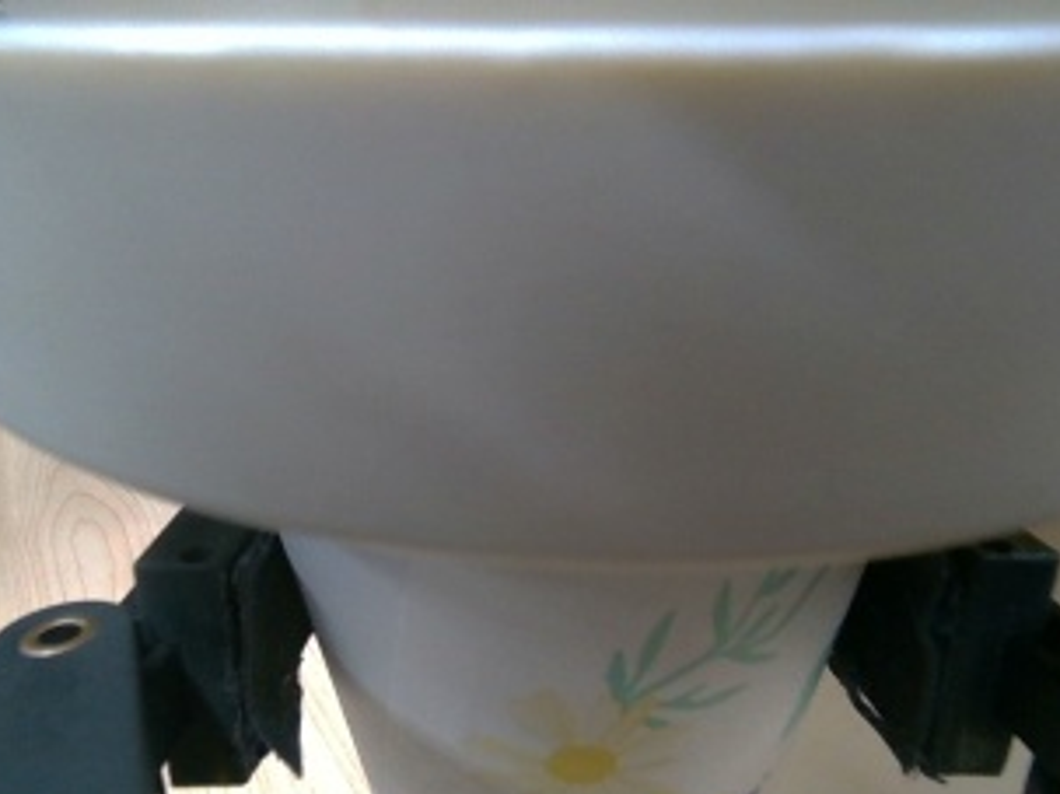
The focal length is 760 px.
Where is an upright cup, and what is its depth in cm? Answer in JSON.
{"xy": [578, 718], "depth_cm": 6.6}
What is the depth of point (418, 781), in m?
0.079
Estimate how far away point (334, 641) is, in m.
0.074
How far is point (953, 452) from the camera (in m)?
0.043
